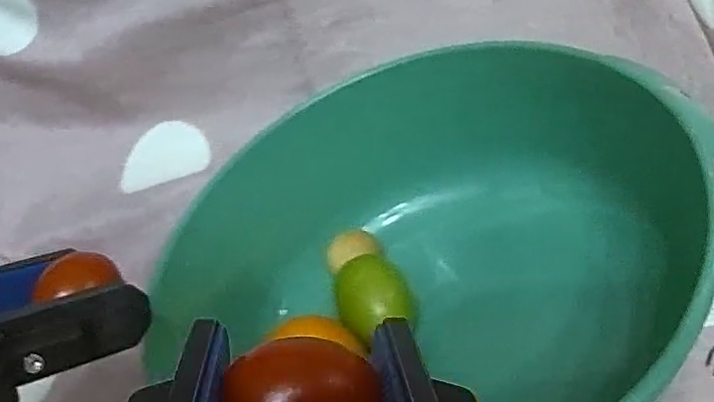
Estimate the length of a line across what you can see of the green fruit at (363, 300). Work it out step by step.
Real span ≈ 3.1 cm
Edge pixels: (337, 311), (406, 282)
Span in the image = sqrt((406 - 337)^2 + (311 - 282)^2) = 75 px
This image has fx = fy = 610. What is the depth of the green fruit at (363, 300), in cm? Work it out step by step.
Depth = focal length * real span / span in the image = 610 * 3.1 / 75 = 25.2 cm
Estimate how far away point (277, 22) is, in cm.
40.5
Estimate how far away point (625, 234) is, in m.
0.229
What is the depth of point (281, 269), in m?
0.290
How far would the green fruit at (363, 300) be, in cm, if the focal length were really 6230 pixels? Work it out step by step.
Depth = focal length * real span / span in the image = 6230 * 3.1 / 75 = 257.5 cm
